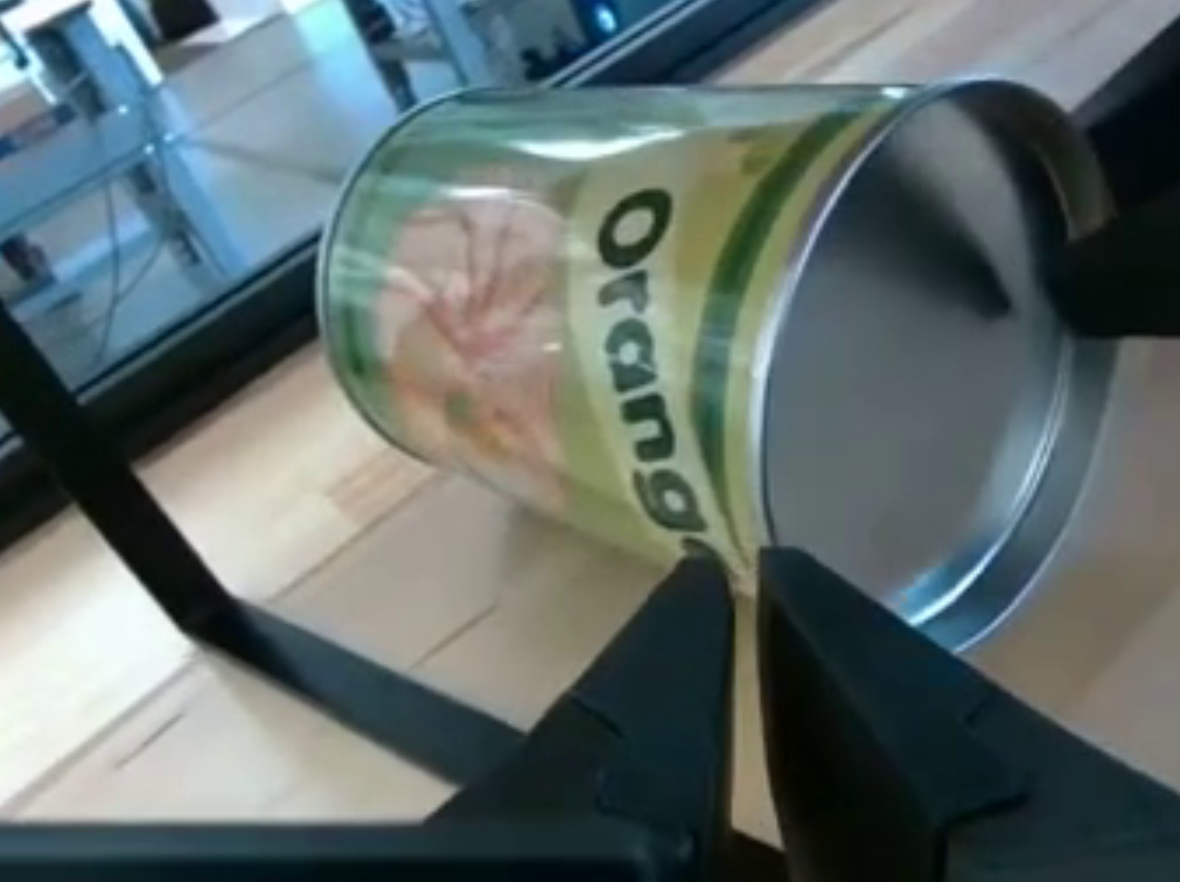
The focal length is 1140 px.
1. For my lab report, what is the width of the can? In inches, please. Round it. Answer in JSON.
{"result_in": 2}
